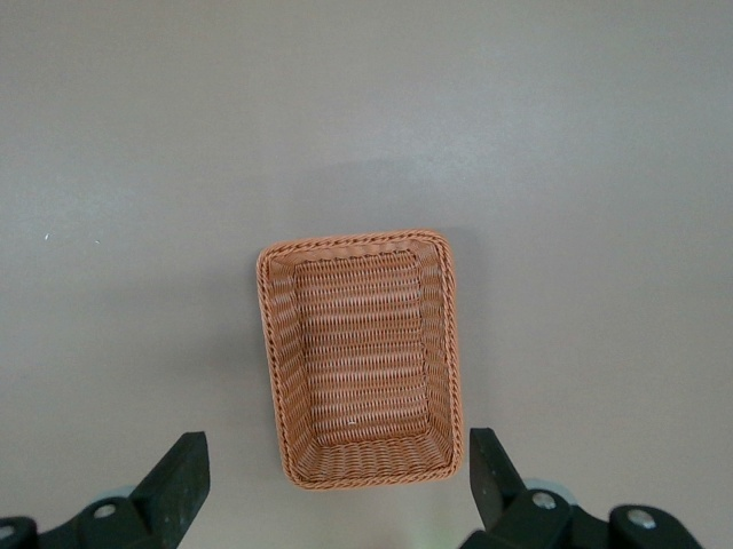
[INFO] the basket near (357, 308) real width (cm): 24.0
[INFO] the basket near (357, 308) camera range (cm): 60.7
